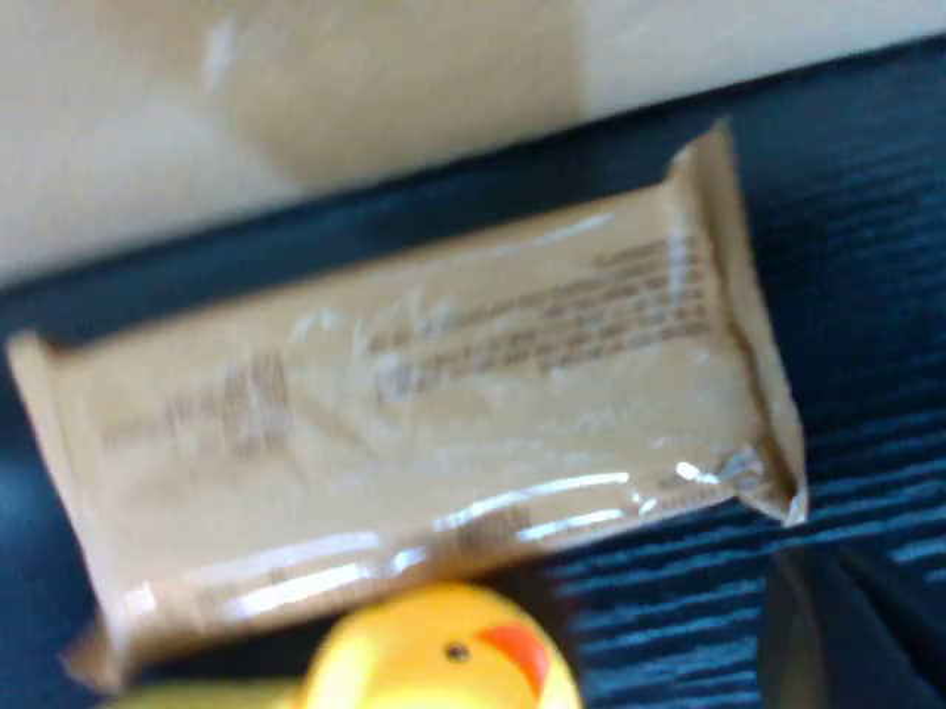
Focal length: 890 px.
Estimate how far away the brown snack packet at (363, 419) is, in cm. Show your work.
Real size ~ 12.8 cm
Endpoints: (59, 494), (767, 320)
Size in the image = sqrt((767 - 59)**2 + (494 - 320)**2) = 729 px
Depth = focal length * real size / size in the image = 890 * 12.8 / 729 = 15.6 cm
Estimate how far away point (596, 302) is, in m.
0.150
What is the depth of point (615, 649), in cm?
16.9
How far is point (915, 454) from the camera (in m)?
0.163
